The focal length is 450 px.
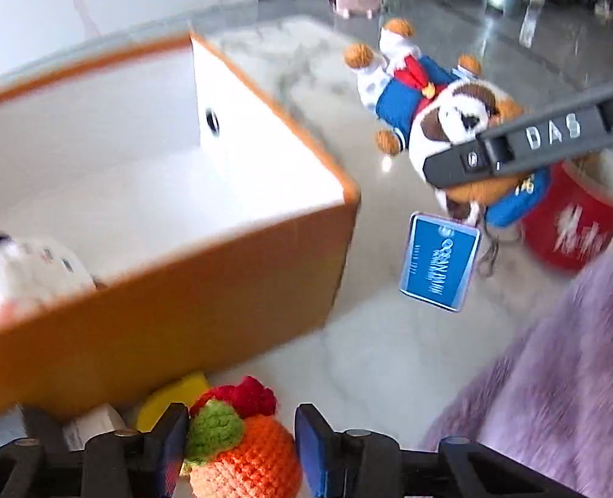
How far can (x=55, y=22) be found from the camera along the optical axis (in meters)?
1.310

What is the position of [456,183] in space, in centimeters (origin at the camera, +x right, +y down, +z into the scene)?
(7.5, -3.4, 21.6)

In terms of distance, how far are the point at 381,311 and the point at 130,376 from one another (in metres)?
0.175

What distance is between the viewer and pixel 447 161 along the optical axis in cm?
21.3

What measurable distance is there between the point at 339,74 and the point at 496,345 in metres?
0.381

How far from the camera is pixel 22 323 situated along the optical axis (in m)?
0.157

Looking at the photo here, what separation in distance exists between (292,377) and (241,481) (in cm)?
15.8

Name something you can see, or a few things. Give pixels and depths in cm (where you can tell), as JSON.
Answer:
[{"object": "blue tag", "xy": [441, 261]}, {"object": "crocheted orange fruit", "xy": [246, 474], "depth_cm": 11.9}]

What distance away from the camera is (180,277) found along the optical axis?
0.193 metres

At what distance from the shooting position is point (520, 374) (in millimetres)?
217

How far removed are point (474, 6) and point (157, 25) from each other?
1823mm

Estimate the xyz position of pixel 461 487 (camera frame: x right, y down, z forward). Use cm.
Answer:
(3.0, 4.3, 7.3)

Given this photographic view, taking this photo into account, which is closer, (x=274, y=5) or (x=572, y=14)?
(x=274, y=5)

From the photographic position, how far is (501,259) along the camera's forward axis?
0.365 meters

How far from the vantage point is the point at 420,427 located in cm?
26.2

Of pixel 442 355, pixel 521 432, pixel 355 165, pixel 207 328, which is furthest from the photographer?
pixel 355 165

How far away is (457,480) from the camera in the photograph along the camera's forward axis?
0.250ft

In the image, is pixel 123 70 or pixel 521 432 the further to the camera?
pixel 123 70
